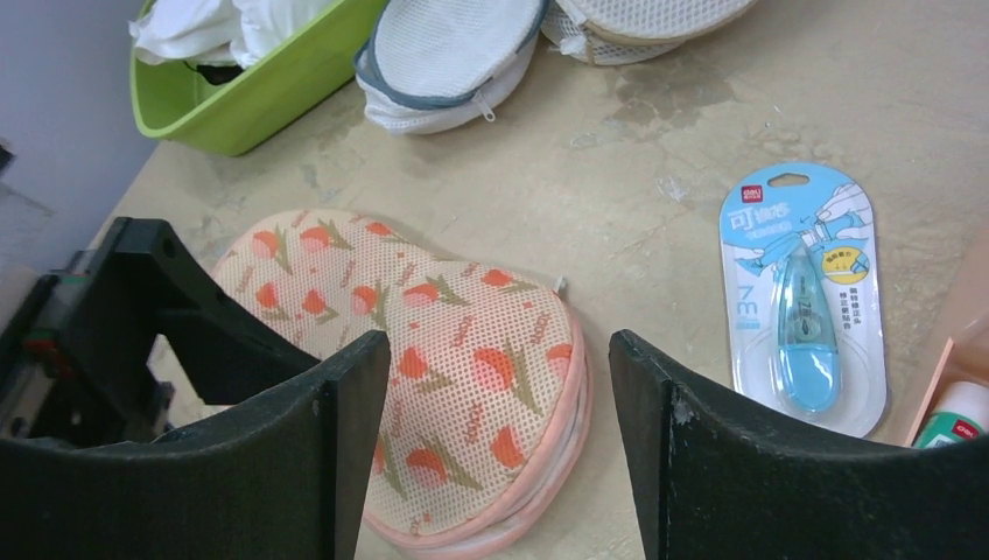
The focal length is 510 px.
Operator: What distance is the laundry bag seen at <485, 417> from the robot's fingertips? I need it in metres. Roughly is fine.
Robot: 0.13 metres
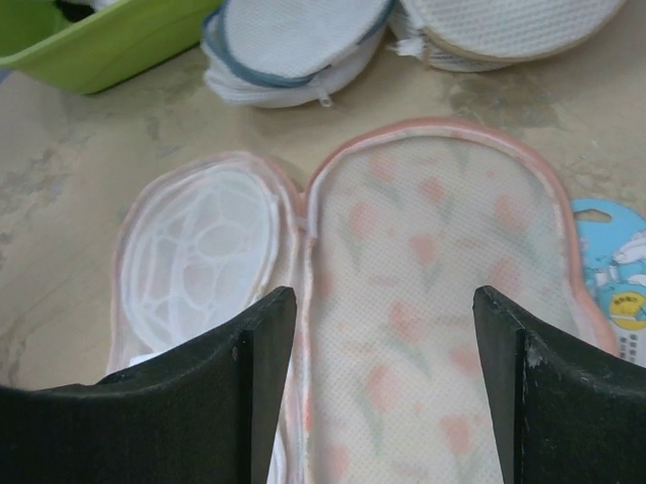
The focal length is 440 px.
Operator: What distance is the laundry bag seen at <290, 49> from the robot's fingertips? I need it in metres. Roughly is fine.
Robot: 0.27 metres
